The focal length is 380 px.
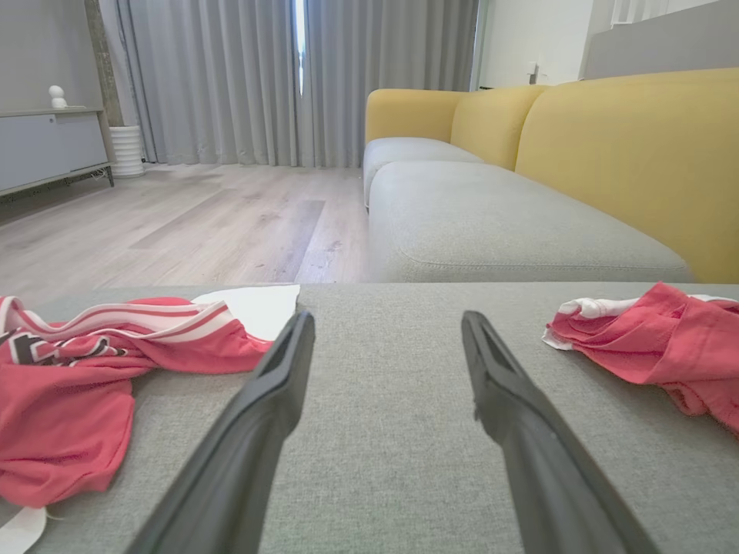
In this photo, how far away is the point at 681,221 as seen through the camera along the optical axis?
28.07 inches

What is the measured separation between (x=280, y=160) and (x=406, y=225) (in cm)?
315.2

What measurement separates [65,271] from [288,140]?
8.317ft

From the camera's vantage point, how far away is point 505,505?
17.9 cm

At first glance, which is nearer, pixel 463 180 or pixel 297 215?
pixel 463 180

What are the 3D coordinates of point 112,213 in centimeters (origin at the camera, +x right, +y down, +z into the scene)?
(-136.5, -33.7, 204.0)

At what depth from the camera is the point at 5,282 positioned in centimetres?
126.2

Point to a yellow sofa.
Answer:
(701, 153)

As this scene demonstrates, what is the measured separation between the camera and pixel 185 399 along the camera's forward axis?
0.246 m

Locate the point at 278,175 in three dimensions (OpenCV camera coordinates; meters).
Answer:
(-0.744, -0.837, 3.159)

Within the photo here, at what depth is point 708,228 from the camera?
25.75 inches

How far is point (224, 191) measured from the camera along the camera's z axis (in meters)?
2.522

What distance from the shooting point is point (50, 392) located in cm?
19.7

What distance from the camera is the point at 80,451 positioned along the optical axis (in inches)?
7.65

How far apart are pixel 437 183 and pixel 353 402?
2.908 feet

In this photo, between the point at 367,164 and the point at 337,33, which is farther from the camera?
the point at 337,33

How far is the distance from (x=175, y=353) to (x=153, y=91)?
3906mm

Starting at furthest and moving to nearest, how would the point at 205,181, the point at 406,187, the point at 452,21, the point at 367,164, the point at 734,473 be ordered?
the point at 452,21 → the point at 205,181 → the point at 367,164 → the point at 406,187 → the point at 734,473
